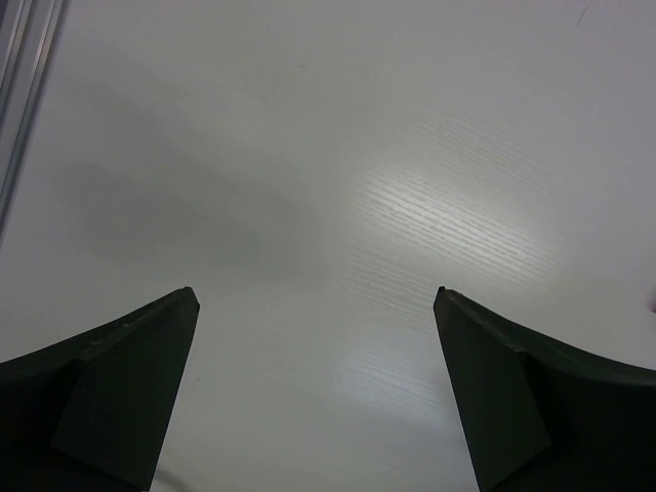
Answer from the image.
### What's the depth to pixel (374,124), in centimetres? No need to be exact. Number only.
30

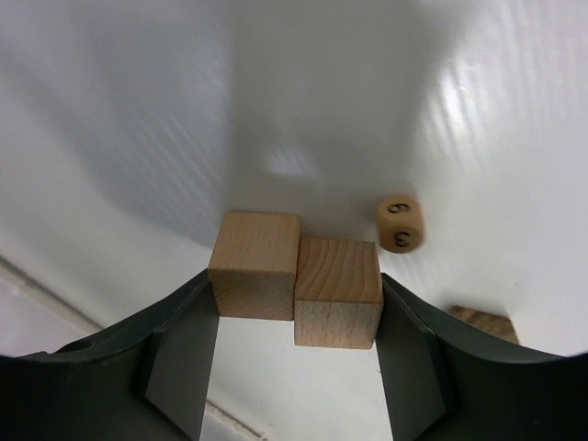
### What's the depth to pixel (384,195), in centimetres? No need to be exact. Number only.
13

